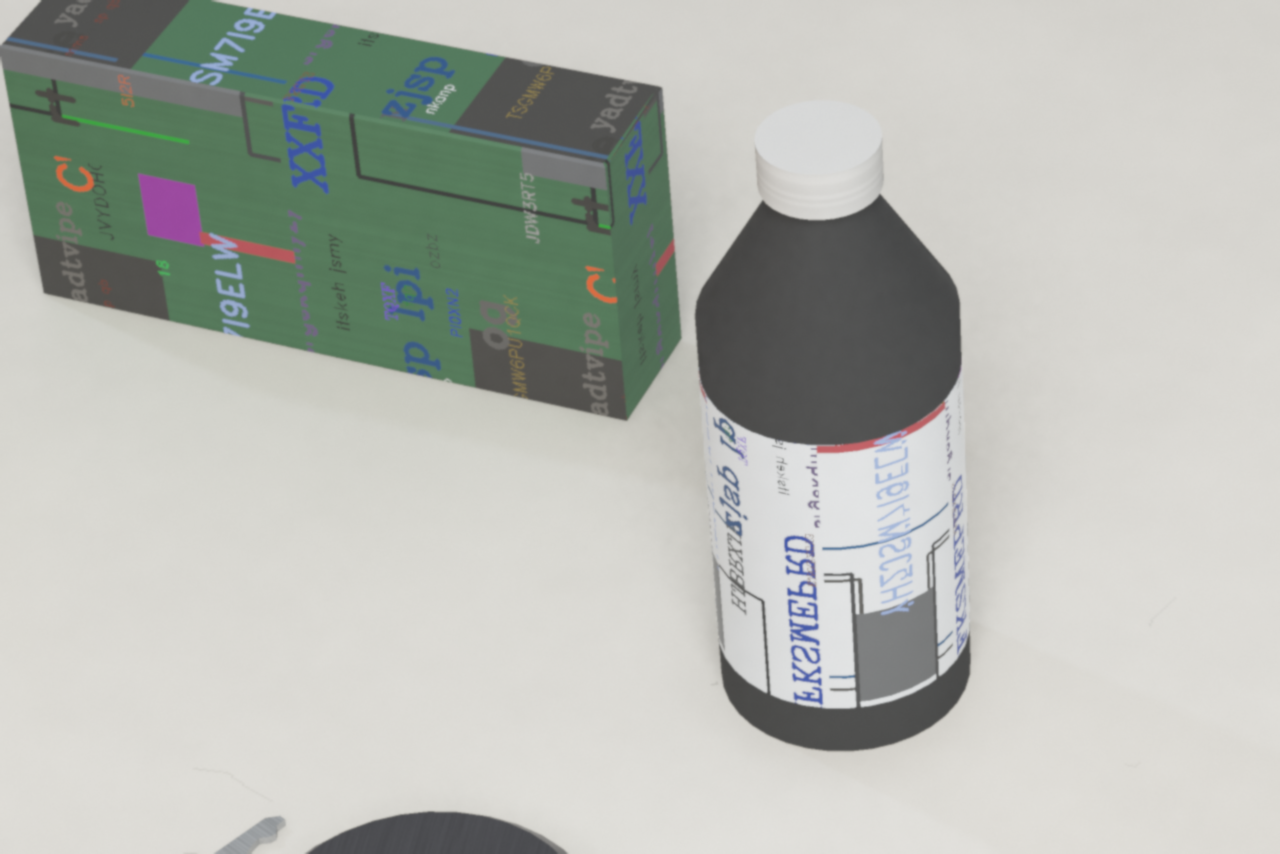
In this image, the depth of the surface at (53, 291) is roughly one hundred thirty-six centimetres.
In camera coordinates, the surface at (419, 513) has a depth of one hundred twenty-eight centimetres.
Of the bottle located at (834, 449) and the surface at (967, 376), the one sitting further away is the surface at (967, 376).
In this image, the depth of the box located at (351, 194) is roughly one hundred twenty-nine centimetres.
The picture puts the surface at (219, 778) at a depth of one hundred twenty centimetres.
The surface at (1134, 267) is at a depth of one hundred thirty-four centimetres.
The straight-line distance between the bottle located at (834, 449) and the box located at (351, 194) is twenty-one centimetres.
